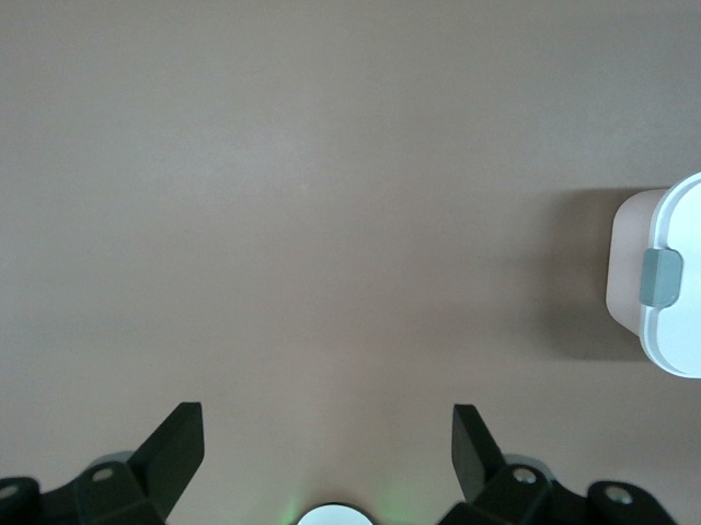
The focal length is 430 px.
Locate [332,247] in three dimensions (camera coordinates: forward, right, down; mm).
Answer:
(636, -32, -29)

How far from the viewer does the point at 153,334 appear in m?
0.67

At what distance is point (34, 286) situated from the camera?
0.67 m

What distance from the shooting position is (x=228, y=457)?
0.70 metres

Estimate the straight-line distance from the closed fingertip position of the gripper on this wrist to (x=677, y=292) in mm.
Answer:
477

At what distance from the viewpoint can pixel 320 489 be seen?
704 millimetres

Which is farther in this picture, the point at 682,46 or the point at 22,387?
the point at 22,387

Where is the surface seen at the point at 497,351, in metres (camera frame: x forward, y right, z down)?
(0.649, 0.220, 0.129)

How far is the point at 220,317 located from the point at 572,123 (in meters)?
0.59

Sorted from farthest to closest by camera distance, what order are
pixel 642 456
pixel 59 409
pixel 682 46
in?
1. pixel 59 409
2. pixel 642 456
3. pixel 682 46

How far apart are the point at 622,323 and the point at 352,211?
1.350 feet

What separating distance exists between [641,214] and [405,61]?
363 mm

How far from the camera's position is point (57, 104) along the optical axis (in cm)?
62.3

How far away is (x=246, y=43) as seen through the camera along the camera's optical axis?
0.59m

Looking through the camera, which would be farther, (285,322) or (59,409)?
(59,409)

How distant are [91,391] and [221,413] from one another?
8.74 inches

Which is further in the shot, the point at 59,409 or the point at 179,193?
the point at 59,409

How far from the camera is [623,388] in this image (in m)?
0.65

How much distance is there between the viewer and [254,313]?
2.163 feet

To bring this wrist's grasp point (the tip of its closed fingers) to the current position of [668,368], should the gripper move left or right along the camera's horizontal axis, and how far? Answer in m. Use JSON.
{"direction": "right", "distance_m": 0.375}

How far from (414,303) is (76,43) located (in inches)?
24.48

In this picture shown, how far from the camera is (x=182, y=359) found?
26.73 inches

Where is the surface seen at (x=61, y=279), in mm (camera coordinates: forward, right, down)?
(668, -464, 19)

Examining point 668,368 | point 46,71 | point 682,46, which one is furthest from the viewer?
point 46,71

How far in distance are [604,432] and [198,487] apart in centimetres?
66.9

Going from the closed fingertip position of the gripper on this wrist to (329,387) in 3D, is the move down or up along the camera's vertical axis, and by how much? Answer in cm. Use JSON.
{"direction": "down", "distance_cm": 12.9}

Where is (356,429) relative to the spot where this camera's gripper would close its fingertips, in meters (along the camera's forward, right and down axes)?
(0.518, 0.014, 0.199)
